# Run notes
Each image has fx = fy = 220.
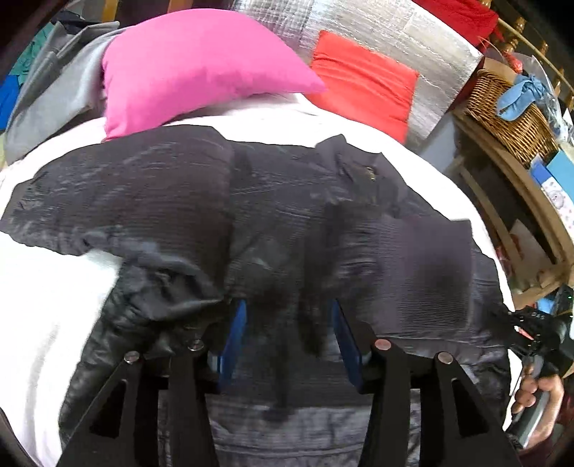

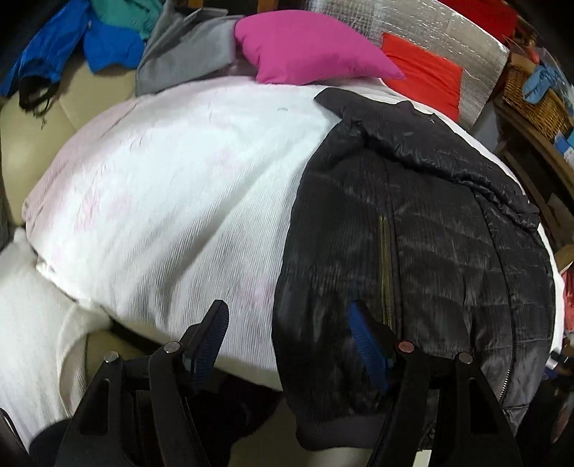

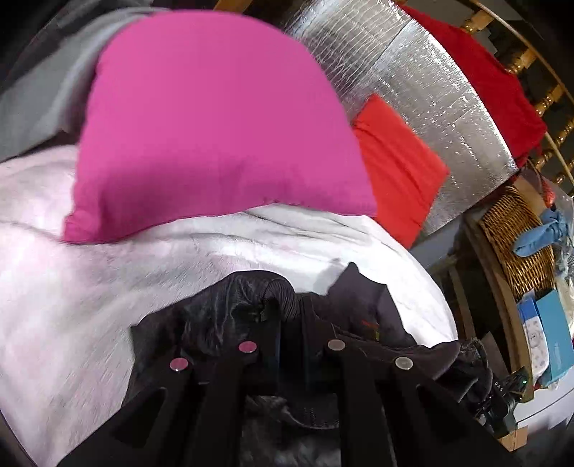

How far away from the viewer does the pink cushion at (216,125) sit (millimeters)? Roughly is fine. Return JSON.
{"value_mm": 171}
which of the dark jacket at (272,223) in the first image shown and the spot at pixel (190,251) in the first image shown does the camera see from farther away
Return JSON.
{"value": "dark jacket at (272,223) in the first image shown"}
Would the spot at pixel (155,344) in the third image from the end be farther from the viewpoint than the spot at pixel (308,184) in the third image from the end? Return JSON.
{"value": false}
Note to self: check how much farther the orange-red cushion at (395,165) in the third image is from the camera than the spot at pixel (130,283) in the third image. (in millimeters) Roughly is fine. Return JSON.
{"value_mm": 423}
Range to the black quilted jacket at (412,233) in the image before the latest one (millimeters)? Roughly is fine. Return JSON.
{"value_mm": 177}
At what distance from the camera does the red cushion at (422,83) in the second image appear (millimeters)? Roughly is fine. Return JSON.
{"value_mm": 573}
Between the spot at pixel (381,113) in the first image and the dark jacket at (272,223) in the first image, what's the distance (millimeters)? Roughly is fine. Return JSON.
{"value_mm": 633}
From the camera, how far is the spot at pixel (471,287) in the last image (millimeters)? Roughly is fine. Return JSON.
{"value_mm": 752}
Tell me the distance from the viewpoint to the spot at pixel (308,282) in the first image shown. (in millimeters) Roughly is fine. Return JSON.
{"value_mm": 181}
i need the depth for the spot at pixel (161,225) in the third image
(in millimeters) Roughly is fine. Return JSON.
{"value_mm": 205}
